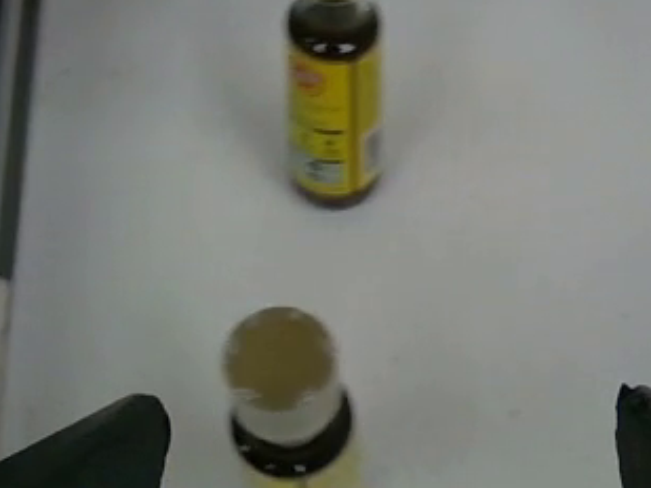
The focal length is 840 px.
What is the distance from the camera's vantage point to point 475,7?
0.47 m

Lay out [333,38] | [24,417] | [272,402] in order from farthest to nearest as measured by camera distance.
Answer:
[24,417]
[333,38]
[272,402]

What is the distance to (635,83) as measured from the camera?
443 millimetres

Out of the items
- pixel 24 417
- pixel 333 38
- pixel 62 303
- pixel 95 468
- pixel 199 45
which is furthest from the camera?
pixel 199 45

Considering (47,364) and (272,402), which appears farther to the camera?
(47,364)

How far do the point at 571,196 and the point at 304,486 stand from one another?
0.733 feet

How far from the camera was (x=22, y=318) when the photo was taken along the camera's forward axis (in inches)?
14.95

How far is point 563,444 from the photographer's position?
1.124ft

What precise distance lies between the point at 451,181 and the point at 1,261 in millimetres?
214

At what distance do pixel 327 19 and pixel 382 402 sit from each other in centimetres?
15.8

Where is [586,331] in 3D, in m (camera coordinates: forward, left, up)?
(0.370, -0.120, -0.040)

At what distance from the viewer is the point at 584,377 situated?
35.8 centimetres

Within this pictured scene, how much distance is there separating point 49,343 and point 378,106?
17.6 cm

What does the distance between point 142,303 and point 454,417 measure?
147mm

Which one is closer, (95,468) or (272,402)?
(95,468)

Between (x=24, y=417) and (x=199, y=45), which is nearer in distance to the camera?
(x=24, y=417)

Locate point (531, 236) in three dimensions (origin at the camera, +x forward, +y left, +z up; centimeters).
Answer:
(39.5, -10.0, 0.4)

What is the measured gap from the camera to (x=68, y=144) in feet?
1.40

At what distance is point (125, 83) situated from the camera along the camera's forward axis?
0.45 metres

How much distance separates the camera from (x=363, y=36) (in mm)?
322

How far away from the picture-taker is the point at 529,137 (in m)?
0.42

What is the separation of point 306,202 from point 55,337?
128mm

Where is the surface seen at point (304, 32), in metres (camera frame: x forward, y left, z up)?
(0.313, 0.007, 0.077)
